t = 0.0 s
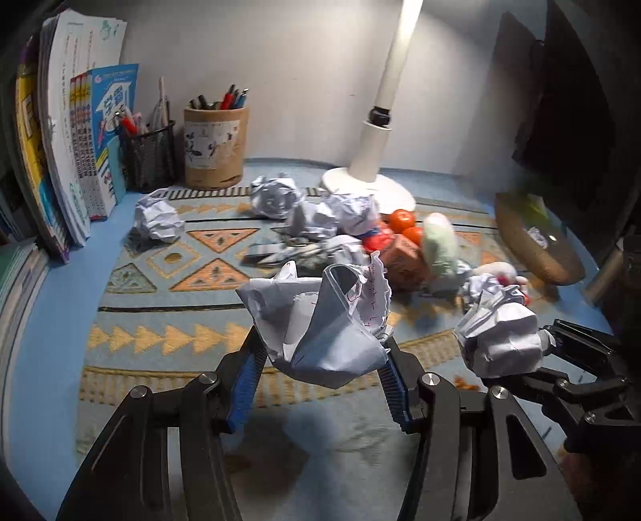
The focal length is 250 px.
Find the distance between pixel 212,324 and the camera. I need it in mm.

184 millimeters

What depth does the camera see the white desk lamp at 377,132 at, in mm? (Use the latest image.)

337 millimeters

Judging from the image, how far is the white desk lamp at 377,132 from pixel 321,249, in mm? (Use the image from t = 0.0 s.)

243 millimeters

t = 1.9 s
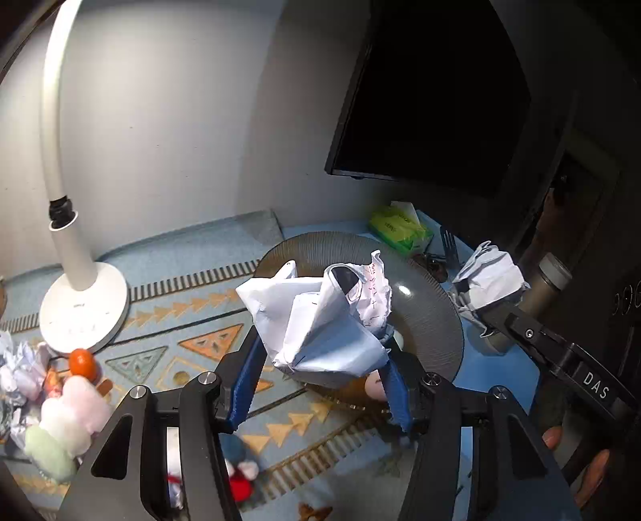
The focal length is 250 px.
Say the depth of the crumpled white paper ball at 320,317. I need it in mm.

80 millimeters

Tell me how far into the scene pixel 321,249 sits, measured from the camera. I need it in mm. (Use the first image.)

222 millimeters

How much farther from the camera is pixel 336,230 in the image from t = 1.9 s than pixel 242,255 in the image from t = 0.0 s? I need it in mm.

296 millimeters

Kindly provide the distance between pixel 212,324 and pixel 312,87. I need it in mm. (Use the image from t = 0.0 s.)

383 millimeters

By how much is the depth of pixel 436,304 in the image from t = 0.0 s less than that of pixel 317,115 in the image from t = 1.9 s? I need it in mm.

112 millimeters

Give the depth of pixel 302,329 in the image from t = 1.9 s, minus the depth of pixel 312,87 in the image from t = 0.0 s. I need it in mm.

-248 millimeters

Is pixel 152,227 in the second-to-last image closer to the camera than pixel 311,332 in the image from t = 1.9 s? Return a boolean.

false

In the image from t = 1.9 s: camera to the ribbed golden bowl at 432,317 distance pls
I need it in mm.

322 millimeters

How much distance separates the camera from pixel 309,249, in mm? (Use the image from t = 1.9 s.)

349 millimeters

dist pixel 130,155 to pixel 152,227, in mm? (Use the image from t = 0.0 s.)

180 millimeters

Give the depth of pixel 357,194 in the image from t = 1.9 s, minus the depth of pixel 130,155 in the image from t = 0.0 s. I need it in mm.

277 millimeters

